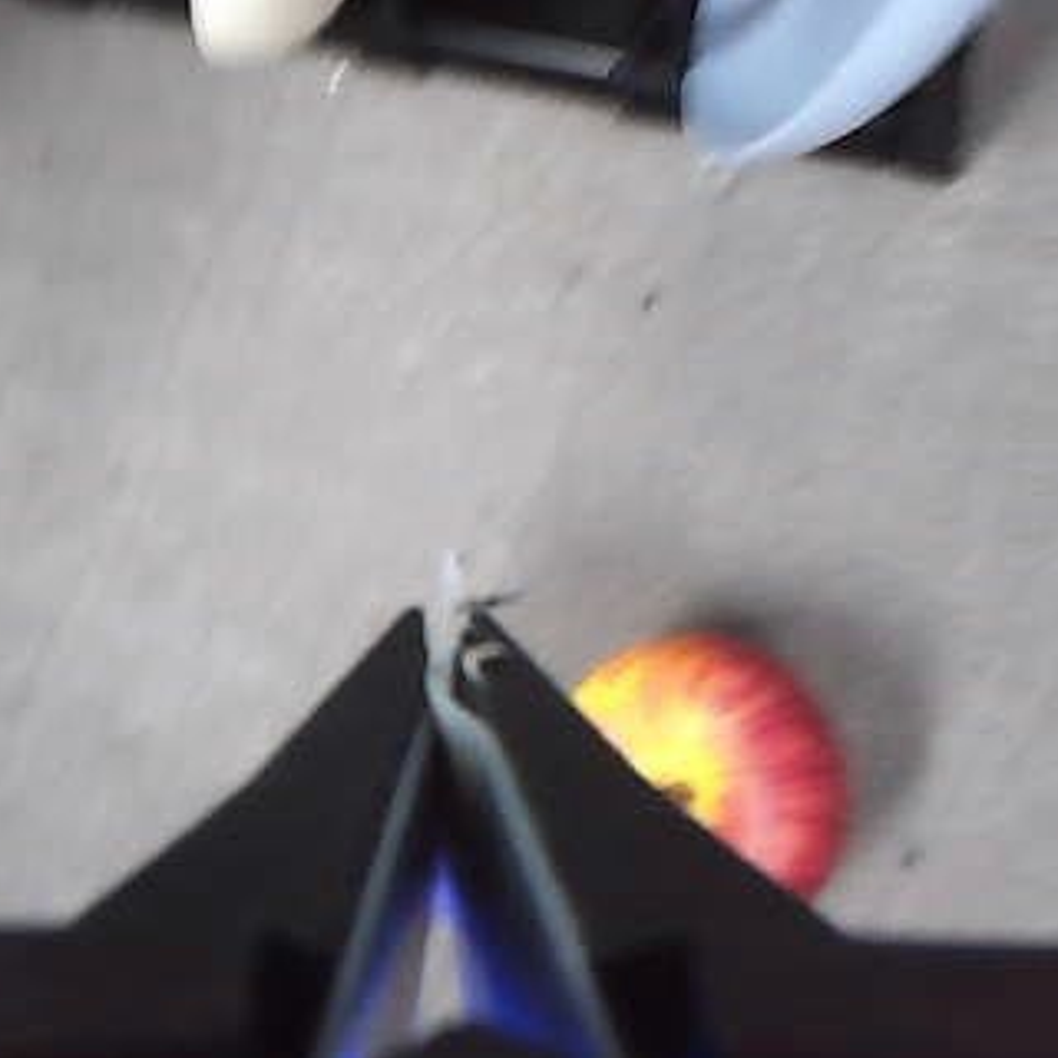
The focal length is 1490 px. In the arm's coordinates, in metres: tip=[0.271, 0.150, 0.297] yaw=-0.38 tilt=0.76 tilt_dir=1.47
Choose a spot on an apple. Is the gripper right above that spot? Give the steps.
Apple: pixel (719, 755)
Where the gripper would land: (719, 822)
Offset right in the picture ≈ 0.005 m
Offset up in the picture ≈ 0.011 m
Picture right, in the arm's axes = (cos(yaw), sin(yaw)) = (cos(-0.38), sin(-0.38)) = (0.929, -0.371)
Picture up, in the arm's axes = (-sin(yaw), cos(yaw)) = (0.371, 0.929)
Move = offset right × picture right + offset up × picture up = 0.005 × (0.929, -0.371) + 0.011 × (0.371, 0.929) = (0.009, 0.008) m
Goal = tip + move = (0.271, 0.150) + (0.009, 0.008) = (0.280, 0.158) m
Distance to move = √(0.009² + 0.008²) = 0.012 m
Lined up (within 0.02 m)? 0.012 < 0.02, so yes
